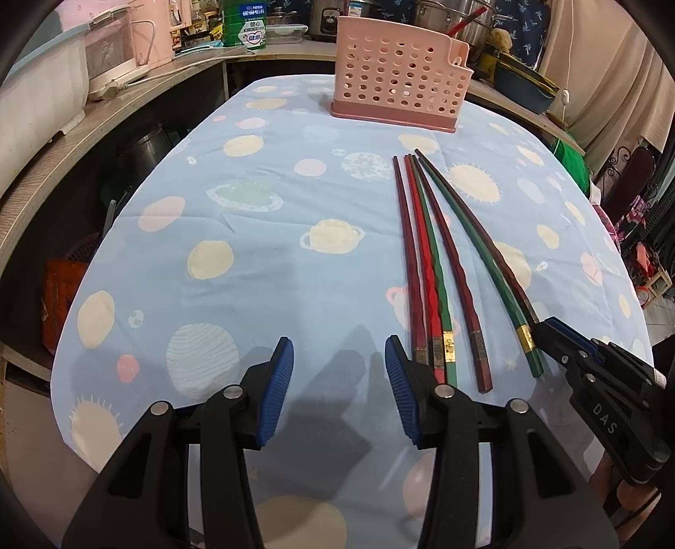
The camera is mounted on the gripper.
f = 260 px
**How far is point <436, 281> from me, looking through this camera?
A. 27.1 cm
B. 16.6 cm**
B

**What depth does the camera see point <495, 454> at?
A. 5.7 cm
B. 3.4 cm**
A

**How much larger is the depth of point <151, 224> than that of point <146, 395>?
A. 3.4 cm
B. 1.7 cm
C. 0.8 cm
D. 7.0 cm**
D

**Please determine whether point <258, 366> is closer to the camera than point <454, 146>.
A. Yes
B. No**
A

